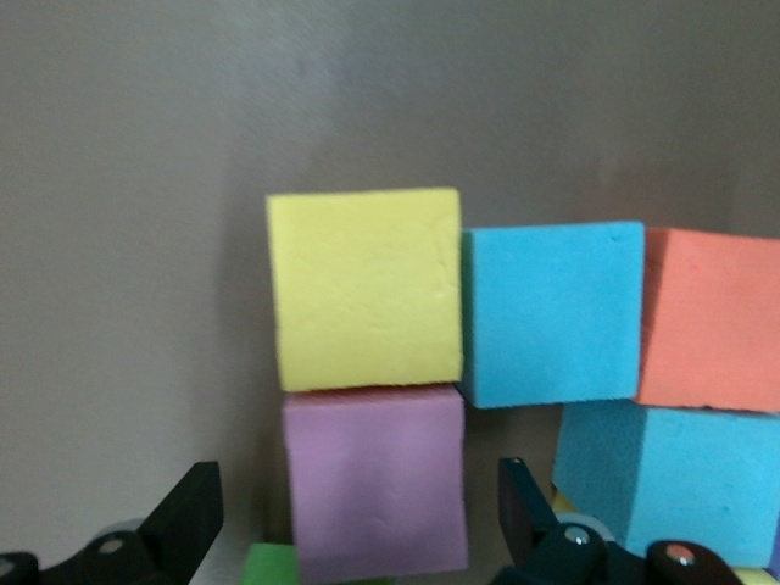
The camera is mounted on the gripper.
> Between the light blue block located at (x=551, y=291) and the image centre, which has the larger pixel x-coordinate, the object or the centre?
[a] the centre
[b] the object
b
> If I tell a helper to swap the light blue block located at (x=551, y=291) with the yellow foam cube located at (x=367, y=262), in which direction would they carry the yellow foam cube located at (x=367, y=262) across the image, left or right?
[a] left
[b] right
b
